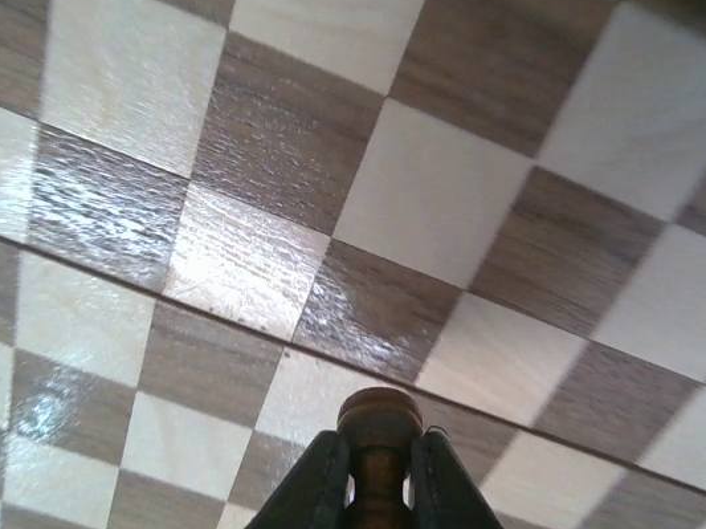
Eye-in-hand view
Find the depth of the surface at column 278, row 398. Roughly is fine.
It's roughly 5 in from the lens.
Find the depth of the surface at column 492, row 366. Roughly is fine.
It's roughly 5 in from the lens.
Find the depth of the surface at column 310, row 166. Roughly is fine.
It's roughly 4 in from the lens.
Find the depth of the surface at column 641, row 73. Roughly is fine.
It's roughly 4 in from the lens.
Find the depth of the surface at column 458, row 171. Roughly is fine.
It's roughly 4 in from the lens.
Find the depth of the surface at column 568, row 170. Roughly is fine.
It's roughly 4 in from the lens.
